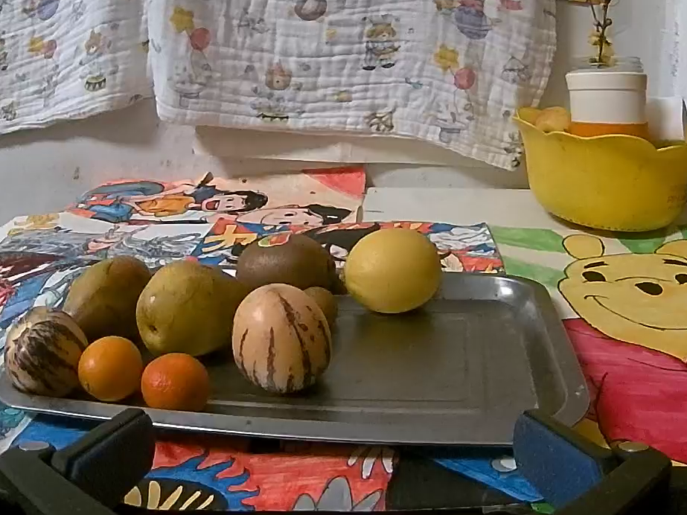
Q: Would a robot that believes the striped melon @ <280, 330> is further left than the lemon in this view be mistaken?
A: No
Q: Suppose the picture is mirrored top-to-bottom. Is the striped melon then to the right or left of the lemon?
A: Left
Q: Suppose you stand behind the camera facing the same way. Which shoulder, right or left, is the yellow bowl @ <615, 181> farther from?
A: Left
